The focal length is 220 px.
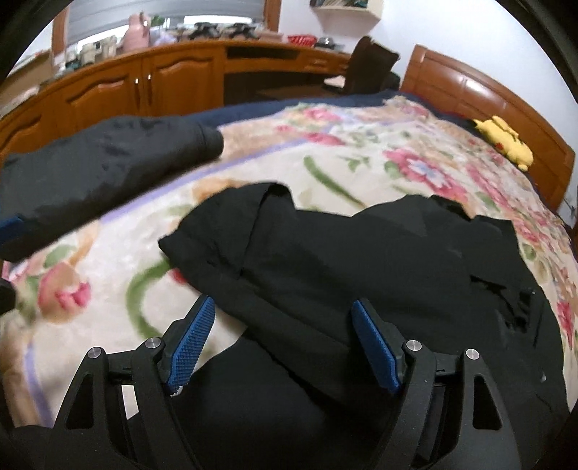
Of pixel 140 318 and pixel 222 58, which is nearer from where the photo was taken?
pixel 140 318

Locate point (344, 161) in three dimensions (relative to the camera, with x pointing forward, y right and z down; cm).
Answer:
(34.3, 10.3, -12.9)

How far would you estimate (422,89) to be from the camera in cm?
103.2

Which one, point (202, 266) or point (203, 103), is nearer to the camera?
point (202, 266)

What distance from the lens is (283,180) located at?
283 mm

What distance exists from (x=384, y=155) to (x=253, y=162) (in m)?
0.269

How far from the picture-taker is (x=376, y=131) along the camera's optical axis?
1.682 feet

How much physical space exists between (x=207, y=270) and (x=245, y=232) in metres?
0.044

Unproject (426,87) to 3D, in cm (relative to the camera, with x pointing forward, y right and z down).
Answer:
(100.4, 98.2, -103.5)

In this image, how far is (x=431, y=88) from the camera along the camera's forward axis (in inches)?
38.71

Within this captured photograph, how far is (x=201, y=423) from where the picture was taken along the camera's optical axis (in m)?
0.091

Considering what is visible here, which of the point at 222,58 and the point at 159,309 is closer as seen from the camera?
the point at 159,309

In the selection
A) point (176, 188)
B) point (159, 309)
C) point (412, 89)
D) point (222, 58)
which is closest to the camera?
point (159, 309)

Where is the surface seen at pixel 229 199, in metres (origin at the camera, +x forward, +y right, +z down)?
(0.186, -0.046, -0.035)

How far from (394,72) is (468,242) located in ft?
5.466

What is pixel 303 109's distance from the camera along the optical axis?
55.2cm

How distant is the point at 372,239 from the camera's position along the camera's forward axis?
150 mm

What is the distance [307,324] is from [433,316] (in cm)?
7.9

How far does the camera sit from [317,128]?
453 mm

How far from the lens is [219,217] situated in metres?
0.180

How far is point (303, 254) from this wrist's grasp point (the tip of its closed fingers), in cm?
3.4

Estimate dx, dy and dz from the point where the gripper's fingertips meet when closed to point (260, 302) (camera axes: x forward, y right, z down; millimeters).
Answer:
(15, -16, 6)

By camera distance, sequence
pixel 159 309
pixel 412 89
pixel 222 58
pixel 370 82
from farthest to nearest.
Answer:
pixel 412 89
pixel 370 82
pixel 222 58
pixel 159 309

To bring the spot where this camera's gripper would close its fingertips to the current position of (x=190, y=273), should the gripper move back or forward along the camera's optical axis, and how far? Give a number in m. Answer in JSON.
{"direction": "forward", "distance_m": 0.041}

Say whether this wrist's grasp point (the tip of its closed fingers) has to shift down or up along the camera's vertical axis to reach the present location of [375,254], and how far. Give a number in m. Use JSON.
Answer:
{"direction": "up", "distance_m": 0.027}

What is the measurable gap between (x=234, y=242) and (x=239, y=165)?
17.6 cm

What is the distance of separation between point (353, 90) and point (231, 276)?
3.595 ft
